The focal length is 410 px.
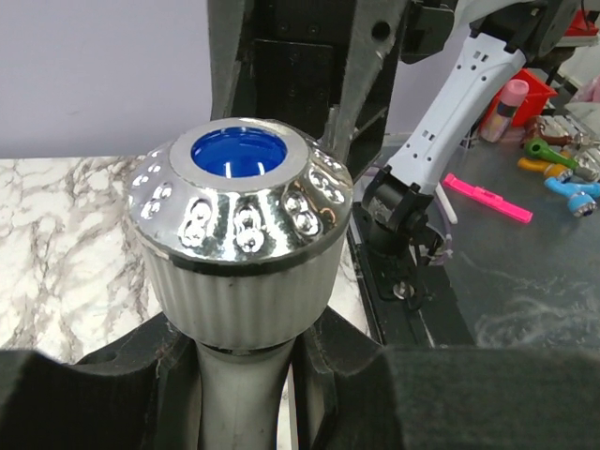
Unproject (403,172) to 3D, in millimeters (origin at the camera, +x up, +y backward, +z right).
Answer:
(70, -550, 137)

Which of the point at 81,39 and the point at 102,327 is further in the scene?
the point at 81,39

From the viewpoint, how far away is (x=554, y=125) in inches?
37.09

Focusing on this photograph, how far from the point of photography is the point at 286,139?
0.225ft

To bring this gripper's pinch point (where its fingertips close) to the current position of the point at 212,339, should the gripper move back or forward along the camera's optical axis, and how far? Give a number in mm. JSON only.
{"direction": "back", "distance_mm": 78}

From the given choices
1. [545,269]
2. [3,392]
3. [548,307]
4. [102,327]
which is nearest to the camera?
[3,392]

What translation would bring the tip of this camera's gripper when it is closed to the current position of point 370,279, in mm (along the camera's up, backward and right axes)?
(-62, -466, 121)

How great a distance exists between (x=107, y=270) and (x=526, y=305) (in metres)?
0.63

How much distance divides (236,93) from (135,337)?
0.401 feet

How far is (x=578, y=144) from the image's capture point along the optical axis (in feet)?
2.77

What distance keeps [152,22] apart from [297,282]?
72.5cm

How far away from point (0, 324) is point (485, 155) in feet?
2.94

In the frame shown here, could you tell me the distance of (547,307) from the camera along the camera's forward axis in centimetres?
61.5

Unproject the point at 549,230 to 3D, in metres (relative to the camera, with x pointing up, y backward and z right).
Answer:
(-0.009, -0.723, 0.430)

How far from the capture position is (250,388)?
0.291 feet

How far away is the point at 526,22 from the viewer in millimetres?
458

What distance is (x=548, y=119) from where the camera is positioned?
967mm

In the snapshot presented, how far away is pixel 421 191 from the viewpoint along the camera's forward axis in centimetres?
54.0

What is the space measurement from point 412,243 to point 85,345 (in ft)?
1.59

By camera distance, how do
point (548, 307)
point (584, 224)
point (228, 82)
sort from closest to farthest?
point (228, 82)
point (548, 307)
point (584, 224)

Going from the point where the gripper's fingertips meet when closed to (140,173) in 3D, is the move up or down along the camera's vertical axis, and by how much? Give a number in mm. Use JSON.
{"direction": "up", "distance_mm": 29}

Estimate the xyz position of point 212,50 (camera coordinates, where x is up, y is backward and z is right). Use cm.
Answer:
(7.5, -17.1, -3.8)

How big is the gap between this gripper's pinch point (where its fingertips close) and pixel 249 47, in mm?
108

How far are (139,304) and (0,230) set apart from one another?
0.29m

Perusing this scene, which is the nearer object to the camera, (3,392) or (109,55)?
(3,392)

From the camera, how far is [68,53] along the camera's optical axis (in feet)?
2.18
